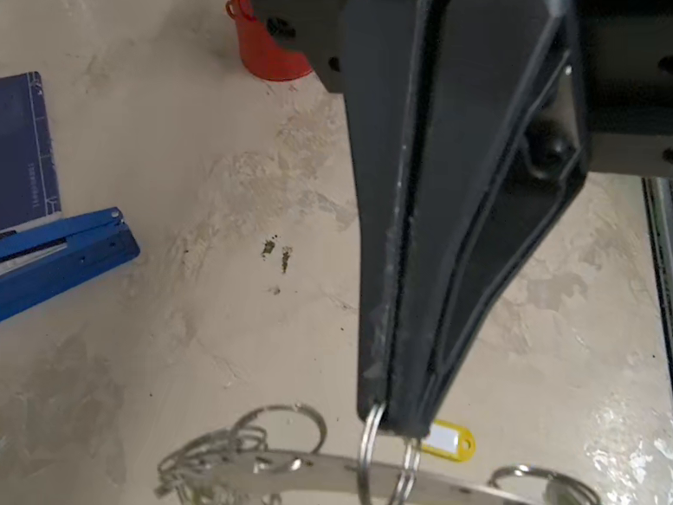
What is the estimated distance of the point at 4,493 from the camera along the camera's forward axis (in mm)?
399

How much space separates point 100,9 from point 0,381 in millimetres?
414

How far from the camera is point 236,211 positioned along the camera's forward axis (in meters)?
0.51

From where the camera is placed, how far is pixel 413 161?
114 mm

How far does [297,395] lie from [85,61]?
16.54 inches

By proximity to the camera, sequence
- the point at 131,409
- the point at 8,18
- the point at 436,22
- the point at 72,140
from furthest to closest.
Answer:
the point at 8,18, the point at 72,140, the point at 131,409, the point at 436,22

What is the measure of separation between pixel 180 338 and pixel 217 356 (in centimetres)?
3.3

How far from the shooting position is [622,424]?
0.40 metres

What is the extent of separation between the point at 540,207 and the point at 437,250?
0.142ft

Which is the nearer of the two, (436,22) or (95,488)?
(436,22)

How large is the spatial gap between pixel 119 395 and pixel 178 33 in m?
0.38

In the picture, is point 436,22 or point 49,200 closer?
point 436,22

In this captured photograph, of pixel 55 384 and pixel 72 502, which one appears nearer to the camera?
pixel 72 502

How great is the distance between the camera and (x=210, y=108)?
571mm

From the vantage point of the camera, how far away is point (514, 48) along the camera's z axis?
10.2 cm

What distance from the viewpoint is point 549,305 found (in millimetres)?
449

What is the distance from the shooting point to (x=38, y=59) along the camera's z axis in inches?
24.48

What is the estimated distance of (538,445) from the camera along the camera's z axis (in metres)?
0.40

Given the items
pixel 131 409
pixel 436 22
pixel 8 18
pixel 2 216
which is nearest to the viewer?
pixel 436 22

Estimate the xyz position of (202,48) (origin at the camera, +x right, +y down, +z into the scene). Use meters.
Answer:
(-0.145, -0.205, 0.619)

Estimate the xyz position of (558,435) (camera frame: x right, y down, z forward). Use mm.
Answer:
(150, 115, 400)

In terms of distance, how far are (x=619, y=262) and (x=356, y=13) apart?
415 mm

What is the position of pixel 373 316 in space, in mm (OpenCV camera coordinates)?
(7, 11, 115)
